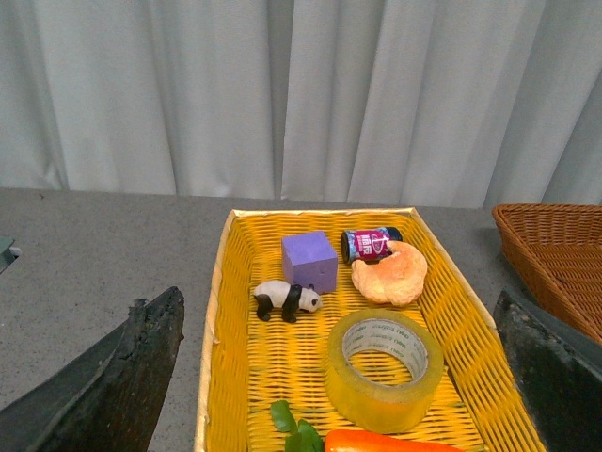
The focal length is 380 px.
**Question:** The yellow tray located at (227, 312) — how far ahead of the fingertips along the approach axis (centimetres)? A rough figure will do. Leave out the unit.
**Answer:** 23

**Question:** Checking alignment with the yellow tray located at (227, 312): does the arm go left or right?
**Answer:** left

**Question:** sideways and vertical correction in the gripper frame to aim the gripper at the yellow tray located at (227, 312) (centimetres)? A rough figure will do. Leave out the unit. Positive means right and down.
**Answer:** (-9, 21)

